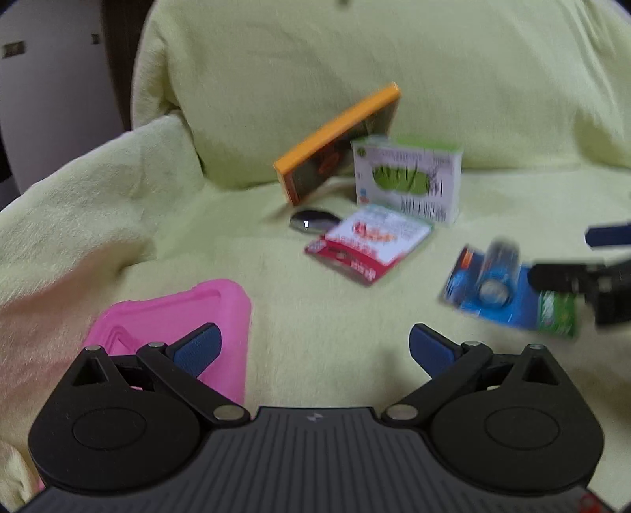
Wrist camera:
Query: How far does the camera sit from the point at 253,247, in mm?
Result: About 303 mm
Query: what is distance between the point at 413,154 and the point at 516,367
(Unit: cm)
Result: About 25.3 cm
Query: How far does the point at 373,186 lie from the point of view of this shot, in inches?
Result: About 13.0 in
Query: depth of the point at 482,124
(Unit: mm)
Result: About 376 mm
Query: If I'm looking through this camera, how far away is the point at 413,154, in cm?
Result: About 27.8 cm
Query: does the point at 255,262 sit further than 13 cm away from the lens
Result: Yes
